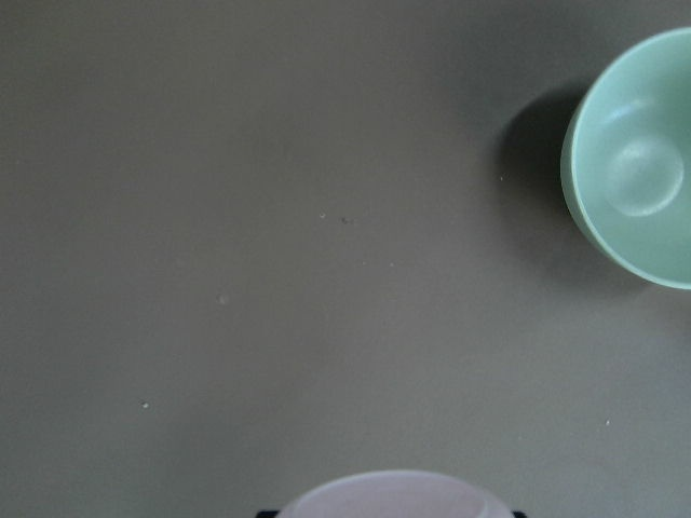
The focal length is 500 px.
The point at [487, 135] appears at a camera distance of 312 mm.
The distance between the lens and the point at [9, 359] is 322 mm.
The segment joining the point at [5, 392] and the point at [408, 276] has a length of 271 mm.
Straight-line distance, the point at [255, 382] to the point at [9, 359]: 160 mm.
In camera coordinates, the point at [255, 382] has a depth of 320 mm.
